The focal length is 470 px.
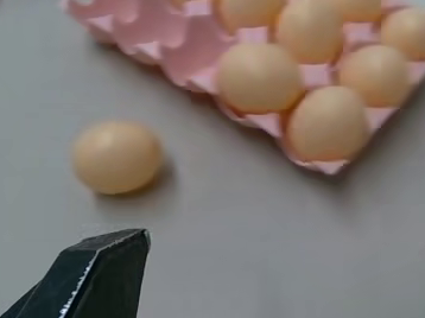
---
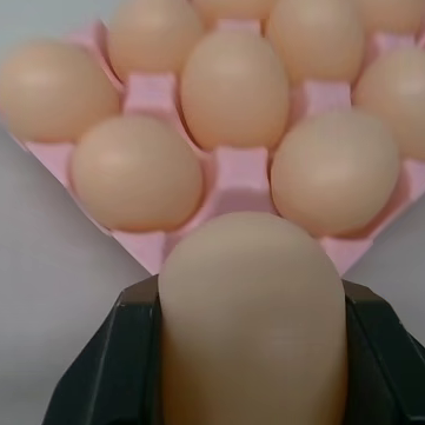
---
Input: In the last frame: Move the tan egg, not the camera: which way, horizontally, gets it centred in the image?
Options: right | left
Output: right
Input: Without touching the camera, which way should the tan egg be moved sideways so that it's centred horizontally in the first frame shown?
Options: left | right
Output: left
